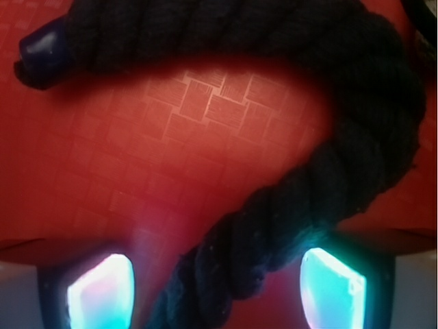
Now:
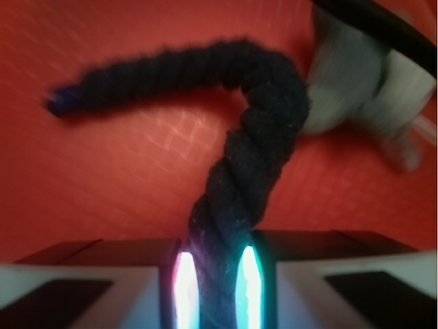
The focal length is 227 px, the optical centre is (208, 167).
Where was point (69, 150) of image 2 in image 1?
[53, 148]
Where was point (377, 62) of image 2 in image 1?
out of view
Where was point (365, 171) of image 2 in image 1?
out of view
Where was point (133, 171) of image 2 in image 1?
[155, 169]
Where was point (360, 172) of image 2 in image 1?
out of view
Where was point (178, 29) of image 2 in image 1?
out of view
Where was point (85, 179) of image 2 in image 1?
[85, 191]
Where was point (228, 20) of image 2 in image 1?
out of view
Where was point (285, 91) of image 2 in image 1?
moved
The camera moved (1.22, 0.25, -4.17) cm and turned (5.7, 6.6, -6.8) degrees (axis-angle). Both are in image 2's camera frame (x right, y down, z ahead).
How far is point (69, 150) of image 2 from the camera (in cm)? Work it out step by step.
Match in image 1: (53, 148)
Lens distortion: too large to triangulate
Depth by eye ≈ 9.8 cm
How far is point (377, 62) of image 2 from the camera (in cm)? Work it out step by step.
Match in image 1: out of view, so can't triangulate
Depth by eye ≈ 8.4 cm
